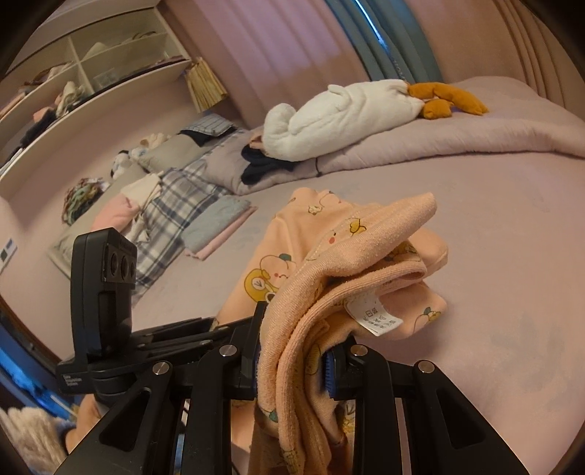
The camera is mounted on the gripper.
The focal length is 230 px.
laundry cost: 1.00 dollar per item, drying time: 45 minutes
Depth reading at point (387, 125), in cm?
55.0 cm.
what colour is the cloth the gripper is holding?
it's a peachy orange.
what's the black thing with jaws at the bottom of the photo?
it's a robotic or hand-held gripper.
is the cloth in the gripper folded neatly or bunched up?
bunched up
Going by depth from the camera, is point (453, 95) the nearer one relative to the small white care label at (372, 314)? Write 1 for yes and 0 for no.
0
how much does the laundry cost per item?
1.00 dollar
